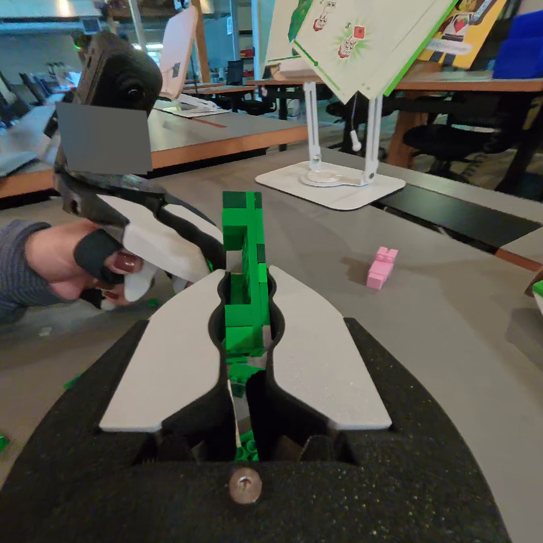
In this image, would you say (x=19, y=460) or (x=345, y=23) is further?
(x=345, y=23)

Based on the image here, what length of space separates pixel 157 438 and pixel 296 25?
576 mm

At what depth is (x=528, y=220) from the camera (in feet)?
1.24

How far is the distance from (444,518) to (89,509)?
61 mm

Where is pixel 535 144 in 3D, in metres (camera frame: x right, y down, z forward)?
(1.282, -0.612, 1.556)

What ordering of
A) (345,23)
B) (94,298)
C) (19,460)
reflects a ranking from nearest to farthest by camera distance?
(19,460)
(94,298)
(345,23)

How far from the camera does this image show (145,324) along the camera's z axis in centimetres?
8.8

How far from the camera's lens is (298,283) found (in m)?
0.12

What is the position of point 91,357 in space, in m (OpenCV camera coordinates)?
(-0.145, 0.070, 0.206)

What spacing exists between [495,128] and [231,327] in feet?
6.24

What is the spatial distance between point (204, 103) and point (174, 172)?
54.7cm

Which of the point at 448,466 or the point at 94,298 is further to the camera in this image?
the point at 94,298

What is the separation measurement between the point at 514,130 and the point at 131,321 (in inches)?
80.92

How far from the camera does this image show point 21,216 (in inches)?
17.39

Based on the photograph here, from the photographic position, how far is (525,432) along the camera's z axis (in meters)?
0.17

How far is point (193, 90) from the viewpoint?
3957 millimetres

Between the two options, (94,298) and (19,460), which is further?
(94,298)

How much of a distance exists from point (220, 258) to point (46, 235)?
142 millimetres

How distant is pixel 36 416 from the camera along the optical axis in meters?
0.17

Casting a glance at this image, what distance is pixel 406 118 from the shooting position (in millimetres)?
2487

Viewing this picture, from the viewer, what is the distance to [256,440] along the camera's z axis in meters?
0.15

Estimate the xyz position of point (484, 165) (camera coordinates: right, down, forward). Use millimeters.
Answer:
(1836, -903, 2719)

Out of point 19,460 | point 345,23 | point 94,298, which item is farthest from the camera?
point 345,23
